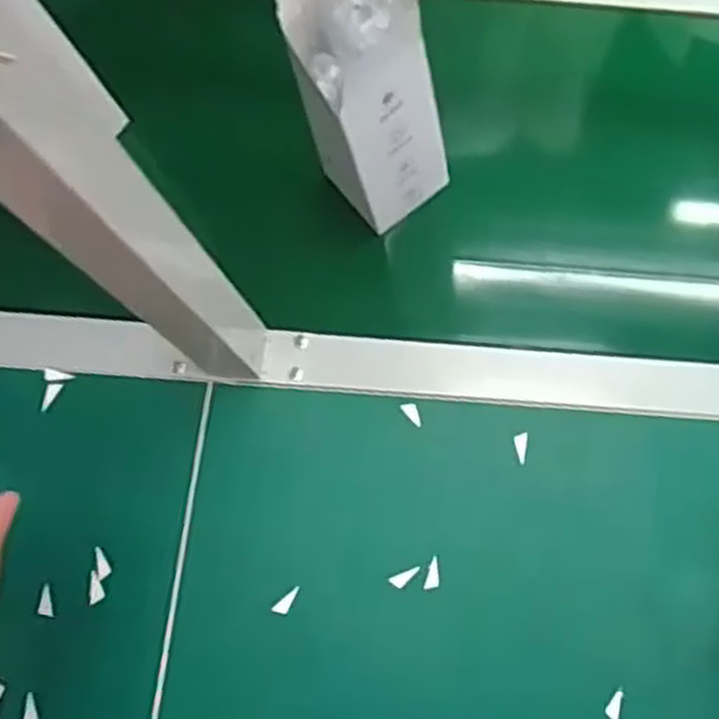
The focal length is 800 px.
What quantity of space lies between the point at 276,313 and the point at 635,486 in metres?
0.40

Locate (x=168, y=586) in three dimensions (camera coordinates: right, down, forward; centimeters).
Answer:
(-12.4, 15.6, 57.1)

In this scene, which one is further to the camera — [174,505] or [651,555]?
[174,505]

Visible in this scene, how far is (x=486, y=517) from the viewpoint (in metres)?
0.57

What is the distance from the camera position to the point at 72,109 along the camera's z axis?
60.9 cm

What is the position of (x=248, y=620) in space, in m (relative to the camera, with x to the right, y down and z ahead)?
(-0.072, 0.181, 0.566)

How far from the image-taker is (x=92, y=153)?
63.5 centimetres

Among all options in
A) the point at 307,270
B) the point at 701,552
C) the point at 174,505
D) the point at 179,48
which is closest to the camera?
the point at 701,552

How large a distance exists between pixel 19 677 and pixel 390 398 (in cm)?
30.3

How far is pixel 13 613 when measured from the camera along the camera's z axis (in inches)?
22.83

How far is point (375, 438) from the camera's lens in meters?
0.58

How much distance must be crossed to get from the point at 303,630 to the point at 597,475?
0.23 metres

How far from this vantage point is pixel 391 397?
22.87 inches

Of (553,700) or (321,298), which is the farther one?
(321,298)

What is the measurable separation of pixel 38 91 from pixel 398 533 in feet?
1.23

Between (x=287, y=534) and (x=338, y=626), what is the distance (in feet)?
0.24

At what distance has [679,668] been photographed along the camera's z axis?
0.50m

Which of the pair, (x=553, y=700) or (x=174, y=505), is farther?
(x=174, y=505)

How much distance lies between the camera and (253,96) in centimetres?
75.3

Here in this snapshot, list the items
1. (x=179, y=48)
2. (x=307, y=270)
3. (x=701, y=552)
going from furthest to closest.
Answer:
(x=307, y=270)
(x=179, y=48)
(x=701, y=552)

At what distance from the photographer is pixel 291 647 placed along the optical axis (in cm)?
56.4

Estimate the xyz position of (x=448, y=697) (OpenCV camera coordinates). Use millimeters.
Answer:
(64, 240, 550)
